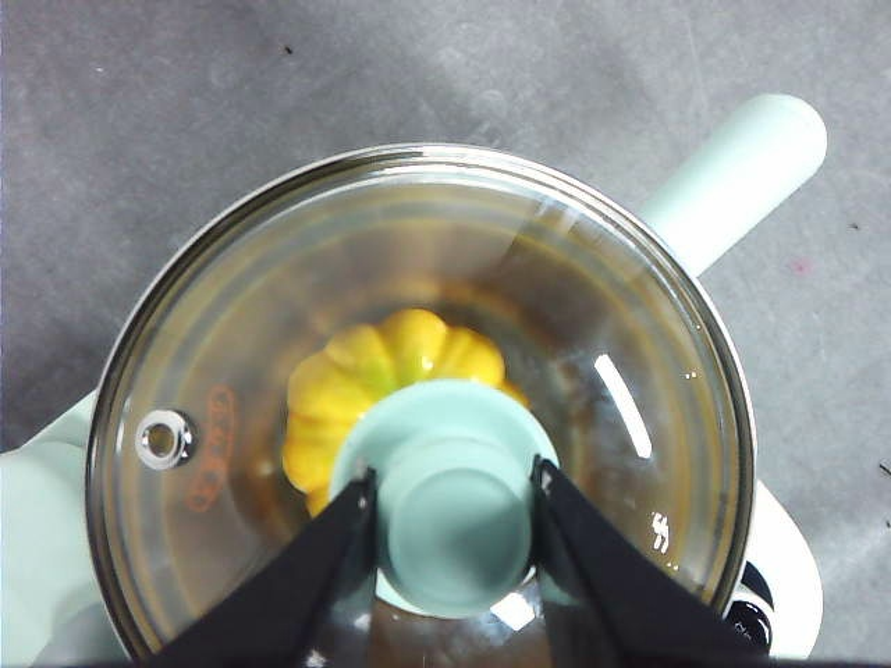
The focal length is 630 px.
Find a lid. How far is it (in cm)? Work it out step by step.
Position in the image: (471, 265)
Edge pixels: (95, 415), (736, 362)
Size in the image = √((736 − 95)² + (415 − 362)²) = 643 px
True size ≈ 15.8 cm
Depth = focal length × true size ÷ size in the image = 630 × 15.8 ÷ 643 = 15.5 cm
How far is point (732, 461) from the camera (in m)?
0.16
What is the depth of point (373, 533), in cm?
11.0
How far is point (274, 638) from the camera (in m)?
0.07
